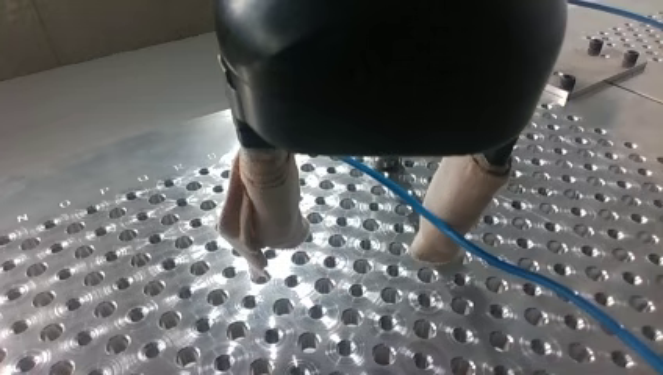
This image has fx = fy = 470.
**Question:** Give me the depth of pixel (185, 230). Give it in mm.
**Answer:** 232mm

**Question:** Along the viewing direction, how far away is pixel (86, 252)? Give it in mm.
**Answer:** 225mm

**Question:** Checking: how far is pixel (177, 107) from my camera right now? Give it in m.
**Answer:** 1.822m

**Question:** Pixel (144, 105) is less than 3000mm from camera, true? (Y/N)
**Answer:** Y

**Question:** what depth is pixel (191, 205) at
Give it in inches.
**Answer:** 9.7in

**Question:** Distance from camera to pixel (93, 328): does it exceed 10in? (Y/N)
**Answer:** N

